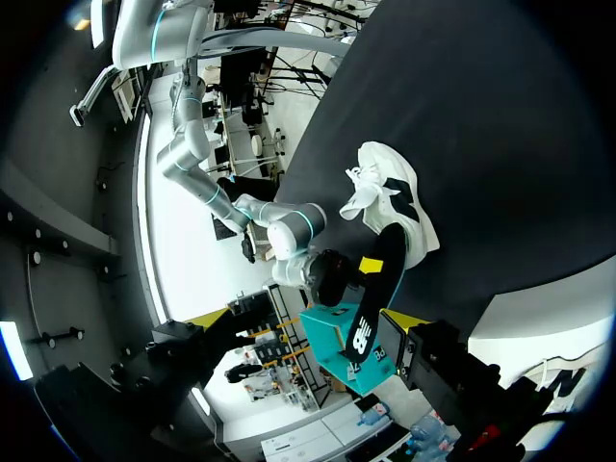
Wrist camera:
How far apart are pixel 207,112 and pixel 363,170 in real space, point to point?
Pixel 207,112 and pixel 363,170 sit about 14.7 ft from each other.
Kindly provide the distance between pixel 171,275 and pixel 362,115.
Measured in 3D, the distance from pixel 171,275 to pixel 362,115 is 11.4 ft.
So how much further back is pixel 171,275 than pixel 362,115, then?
From the camera, pixel 171,275 is more distant than pixel 362,115 by 7.7 ft.
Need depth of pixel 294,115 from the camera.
The image puts pixel 294,115 at a depth of 7.6 ft.
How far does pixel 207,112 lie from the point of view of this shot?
The depth at pixel 207,112 is 11.1 ft.
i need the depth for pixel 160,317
The camera is separated from pixel 160,317 by 7.7 ft.
